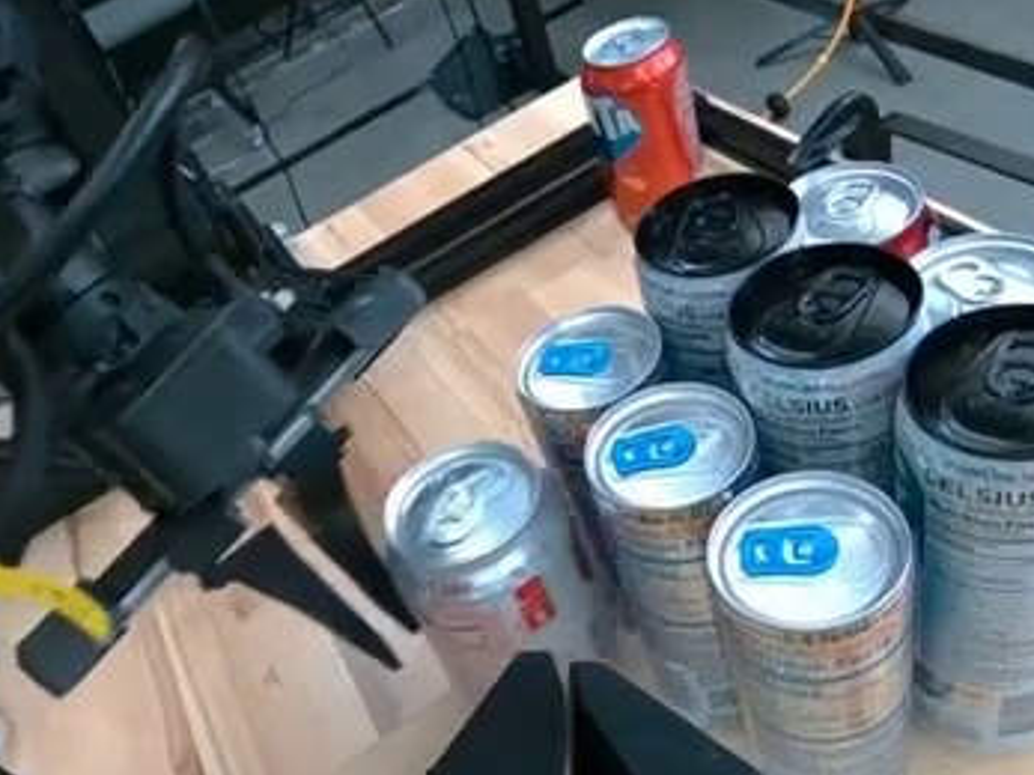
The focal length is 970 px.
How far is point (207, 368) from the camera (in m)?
0.269
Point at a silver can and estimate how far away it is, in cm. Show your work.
Location: (484, 558)
Edge pixels: (405, 598), (572, 534)
Size in the image = sqrt((572 - 405)^2 + (598 - 534)^2) = 179 px
Physical size ≈ 6.0 cm
Depth = focal length * physical size / size in the image = 970 * 6.0 / 179 = 32.5 cm
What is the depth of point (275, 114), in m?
3.210
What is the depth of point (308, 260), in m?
0.793
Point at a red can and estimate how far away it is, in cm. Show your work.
Location: (636, 84)
Edge pixels: (597, 132), (692, 106)
Size in the image = sqrt((692 - 597)^2 + (132 - 106)^2) = 98 px
Physical size ≈ 6.1 cm
Depth = focal length * physical size / size in the image = 970 * 6.1 / 98 = 60.4 cm
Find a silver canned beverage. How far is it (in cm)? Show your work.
Location: (826, 305)
Edge pixels: (732, 345), (900, 371)
Size in the image = sqrt((900 - 732)^2 + (371 - 345)^2) = 170 px
Physical size ≈ 4.5 cm
Depth = focal length * physical size / size in the image = 970 * 4.5 / 170 = 25.7 cm
